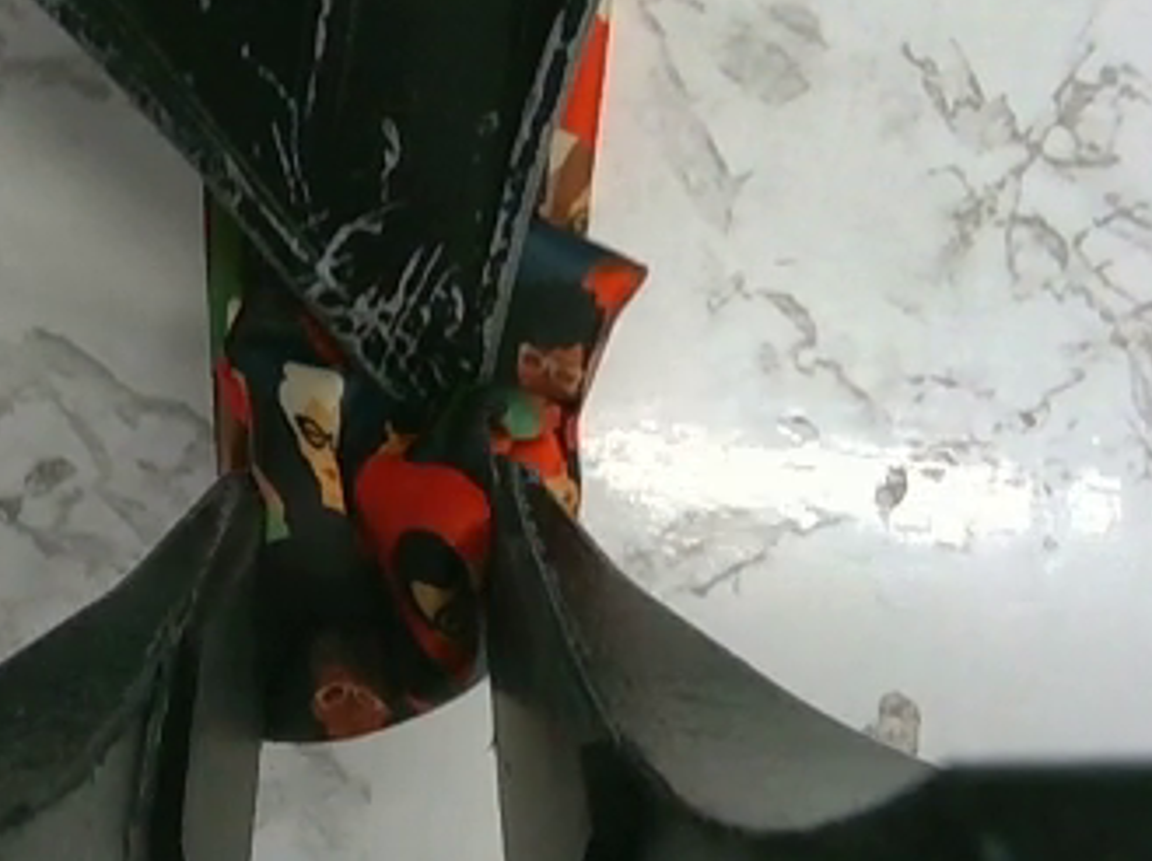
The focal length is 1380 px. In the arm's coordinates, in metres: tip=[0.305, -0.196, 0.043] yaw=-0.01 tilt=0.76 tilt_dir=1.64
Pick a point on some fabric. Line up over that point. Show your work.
Fabric: pixel (376, 488)
Where the gripper would land: (376, 498)
Gap right in the image: about 0.000 m
Gap up in the image: about 0.001 m
Image right, in the arm's axes = (cos(yaw), sin(yaw)) = (cos(-0.01), sin(-0.01)) = (1.000, -0.010)
Image up, in the arm's axes = (-sin(yaw), cos(yaw)) = (0.010, 1.000)
Move = gap right * image right + gap up * image up = 0.000 * (1.000, -0.010) + 0.001 * (0.010, 1.000) = (0.000, 0.001) m
New position = tip + move = (0.305, -0.196) + (0.000, 0.001) = (0.305, -0.195) m
Distance to move = sqrt(0.000^2 + 0.001^2) = 0.001 m
Lined up already (within 0.02 m)? 0.001 < 0.02, so yes
